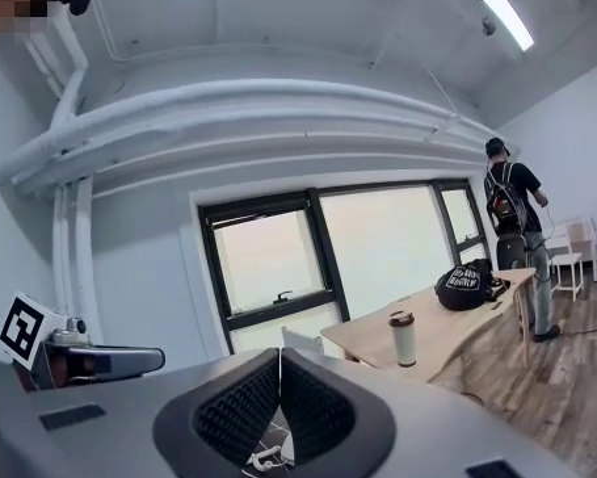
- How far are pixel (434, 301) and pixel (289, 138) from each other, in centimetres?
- 143.8 cm
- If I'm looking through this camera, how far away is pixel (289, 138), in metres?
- 1.315 m
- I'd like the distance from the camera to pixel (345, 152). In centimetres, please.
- 152.3 cm
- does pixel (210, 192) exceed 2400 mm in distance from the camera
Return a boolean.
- false
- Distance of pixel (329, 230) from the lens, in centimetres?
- 171.1 cm
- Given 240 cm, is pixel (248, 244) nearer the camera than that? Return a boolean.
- true
